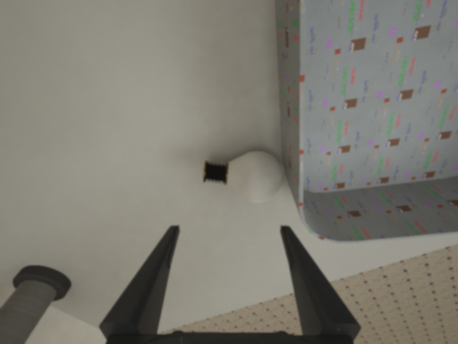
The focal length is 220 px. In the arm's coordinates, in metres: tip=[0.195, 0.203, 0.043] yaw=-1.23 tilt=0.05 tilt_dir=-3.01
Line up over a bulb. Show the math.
Bulb: pixel (249, 176)
Spot straight below the gripper: (231, 140)
Error right in the picture: about 0.018 m
Error up in the picture: about -0.014 m
Picture right, in the arm's axes = (cos(yaw), sin(yaw)) = (cos(-1.23), sin(-1.23)) = (0.334, -0.942)
Picture up, in the arm's axes = (-sin(yaw), cos(yaw)) = (0.942, 0.334)
Move = error right * picture right + error up * picture up = 0.018 * (0.334, -0.942) + (-0.014) * (0.942, 0.334) = (-0.007, -0.022) m
Goal = tip + move = (0.195, 0.203) + (-0.007, -0.022) = (0.188, 0.181) m
Distance to move = sqrt((-0.007)^2 + (-0.022)^2) = 0.023 m
Lined up to begin with (within 0.02 m)? 0.023 >= 0.02, so no
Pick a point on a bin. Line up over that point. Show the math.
Bin: pixel (370, 116)
Spot straight below the gripper: (231, 140)
Error right in the picture: about 0.149 m
Error up in the picture: about 0.031 m
Picture right, in the arm's axes = (cos(yaw), sin(yaw)) = (cos(-1.23), sin(-1.23)) = (0.334, -0.942)
Picture up, in the arm's axes = (-sin(yaw), cos(yaw)) = (0.942, 0.334)
Move = error right * picture right + error up * picture up = 0.149 * (0.334, -0.942) + 0.031 * (0.942, 0.334) = (0.079, -0.130) m
Goal = tip + move = (0.195, 0.203) + (0.079, -0.130) = (0.274, 0.073) m
Distance to move = sqrt(0.079^2 + (-0.130)^2) = 0.152 m
Lined up to begin with (within 0.02 m)? 0.152 >= 0.02, so no
